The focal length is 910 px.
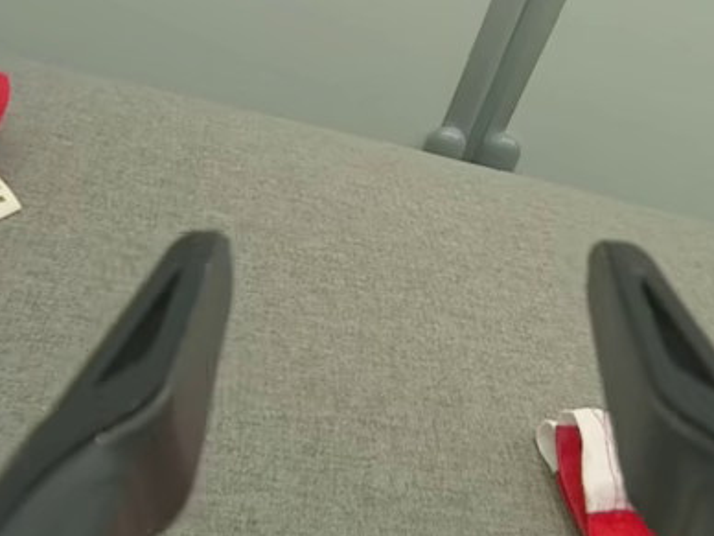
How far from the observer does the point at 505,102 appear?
77.5 cm

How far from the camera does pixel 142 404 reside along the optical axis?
0.280ft

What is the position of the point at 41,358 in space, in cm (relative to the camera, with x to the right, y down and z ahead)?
(-9.1, 2.6, 26.2)

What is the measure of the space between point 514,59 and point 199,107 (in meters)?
0.400

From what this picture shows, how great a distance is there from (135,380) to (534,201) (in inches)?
14.94

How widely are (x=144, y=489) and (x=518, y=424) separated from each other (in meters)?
0.236

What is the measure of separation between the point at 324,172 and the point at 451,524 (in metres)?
0.189

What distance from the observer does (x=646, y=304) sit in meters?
0.099

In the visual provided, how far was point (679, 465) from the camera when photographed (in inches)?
3.35

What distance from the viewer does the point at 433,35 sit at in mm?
742

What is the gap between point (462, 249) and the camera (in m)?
0.385

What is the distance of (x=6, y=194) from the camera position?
0.308 m

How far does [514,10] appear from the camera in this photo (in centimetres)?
73.1

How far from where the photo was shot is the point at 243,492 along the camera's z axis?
0.250 metres

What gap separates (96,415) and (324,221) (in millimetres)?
286

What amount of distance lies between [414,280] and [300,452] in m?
0.107

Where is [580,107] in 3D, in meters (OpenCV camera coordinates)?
(0.202, -0.144, 0.796)

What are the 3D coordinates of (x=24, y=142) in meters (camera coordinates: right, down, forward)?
(-0.128, -0.048, 0.346)
